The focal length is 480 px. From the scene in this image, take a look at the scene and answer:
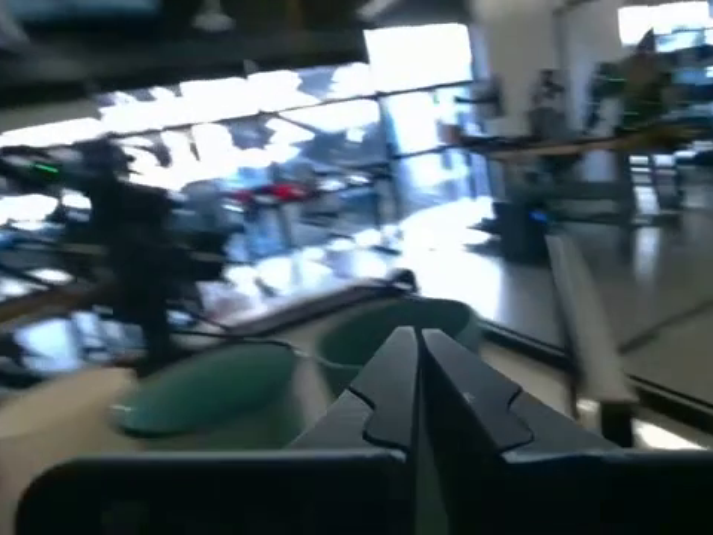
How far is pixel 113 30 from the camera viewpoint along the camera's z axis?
383.4cm

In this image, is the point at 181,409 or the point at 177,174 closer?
the point at 181,409

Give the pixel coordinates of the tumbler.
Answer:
(363, 335)

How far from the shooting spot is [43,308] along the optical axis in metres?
1.542

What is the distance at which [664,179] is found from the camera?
3.125 metres

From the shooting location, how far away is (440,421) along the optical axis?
8.7cm

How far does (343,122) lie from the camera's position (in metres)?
4.159

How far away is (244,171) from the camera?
406.4cm

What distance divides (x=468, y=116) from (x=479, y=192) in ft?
2.901

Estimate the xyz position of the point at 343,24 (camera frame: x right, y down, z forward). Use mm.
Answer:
(-104, -2093, 4162)

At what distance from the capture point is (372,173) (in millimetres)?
4228

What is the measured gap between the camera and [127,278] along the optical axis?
1.923 ft

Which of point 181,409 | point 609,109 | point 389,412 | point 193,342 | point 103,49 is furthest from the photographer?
point 103,49

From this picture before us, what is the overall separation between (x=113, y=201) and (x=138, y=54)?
3.954m

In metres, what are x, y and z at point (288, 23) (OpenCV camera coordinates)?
(-0.562, -2.053, 4.082)

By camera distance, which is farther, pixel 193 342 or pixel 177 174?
pixel 177 174

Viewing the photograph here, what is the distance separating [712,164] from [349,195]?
9.248ft

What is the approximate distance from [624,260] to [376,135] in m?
2.300
